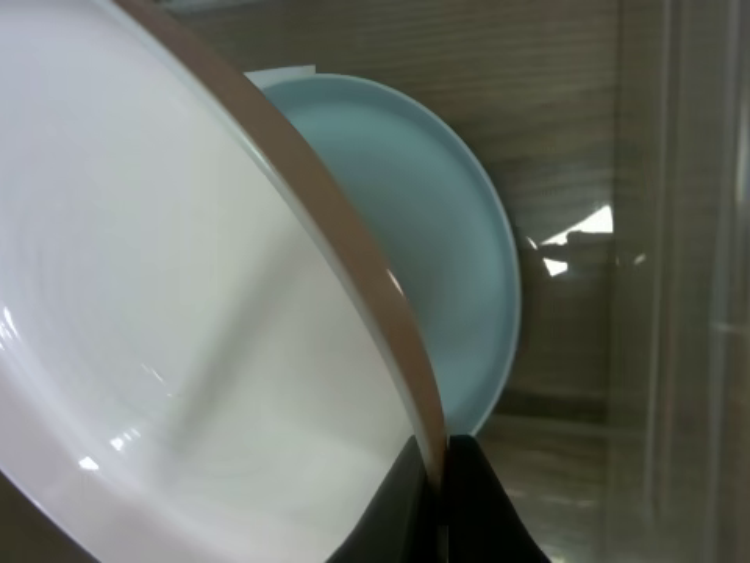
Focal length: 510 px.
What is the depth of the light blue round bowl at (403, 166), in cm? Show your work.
Physical span ≈ 13.7 cm
Edges: (344, 77), (507, 375)
Span in the image = sqrt((507 - 344)^2 + (375 - 77)^2) = 340 px
Distance from the camera = focal length * physical span / span in the image = 510 * 13.7 / 340 = 20.6 cm
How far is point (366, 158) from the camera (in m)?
0.218
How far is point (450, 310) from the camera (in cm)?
21.1
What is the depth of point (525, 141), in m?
0.226
